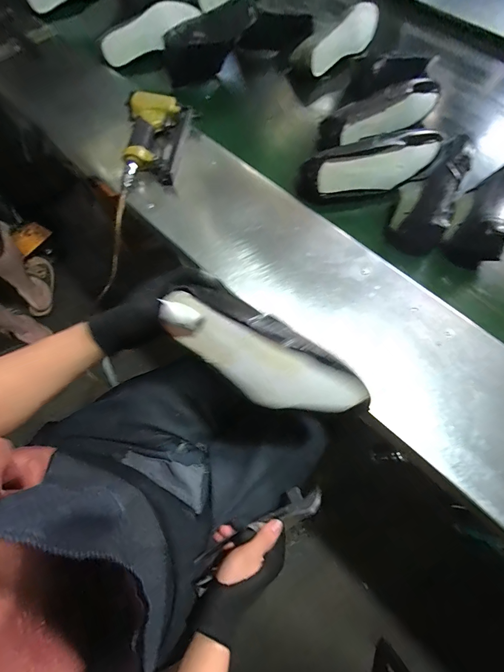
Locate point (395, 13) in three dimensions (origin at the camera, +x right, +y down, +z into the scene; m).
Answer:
(0.657, -1.478, 1.473)

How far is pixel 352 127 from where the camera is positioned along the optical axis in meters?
0.650

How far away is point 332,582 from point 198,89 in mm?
1435

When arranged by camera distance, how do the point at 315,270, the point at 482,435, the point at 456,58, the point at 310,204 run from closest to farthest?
the point at 482,435
the point at 315,270
the point at 310,204
the point at 456,58

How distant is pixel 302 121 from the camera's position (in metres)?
0.907

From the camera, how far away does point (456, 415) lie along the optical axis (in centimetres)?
44.3

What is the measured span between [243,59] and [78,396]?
939mm

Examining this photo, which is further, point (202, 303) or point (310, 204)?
point (310, 204)

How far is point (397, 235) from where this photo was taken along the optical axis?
23.01 inches

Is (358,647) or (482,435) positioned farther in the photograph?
(358,647)

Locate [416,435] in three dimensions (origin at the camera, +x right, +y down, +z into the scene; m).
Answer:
(0.224, 0.135, 0.436)

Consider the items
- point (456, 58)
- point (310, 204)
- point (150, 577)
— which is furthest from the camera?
point (456, 58)

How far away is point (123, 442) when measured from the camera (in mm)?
484

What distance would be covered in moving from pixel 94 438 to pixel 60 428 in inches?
2.48

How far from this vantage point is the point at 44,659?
19.3cm

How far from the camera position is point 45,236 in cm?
129.5

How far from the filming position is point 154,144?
2.135 feet

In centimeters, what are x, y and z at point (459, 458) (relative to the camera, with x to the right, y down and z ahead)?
(27.4, 16.2, 42.5)

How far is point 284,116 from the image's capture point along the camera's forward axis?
89.3 centimetres

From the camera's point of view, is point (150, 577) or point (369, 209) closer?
point (150, 577)

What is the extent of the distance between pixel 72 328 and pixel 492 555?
1.339m

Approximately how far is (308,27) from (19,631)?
1249 mm

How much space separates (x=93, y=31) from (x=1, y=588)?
148.1cm
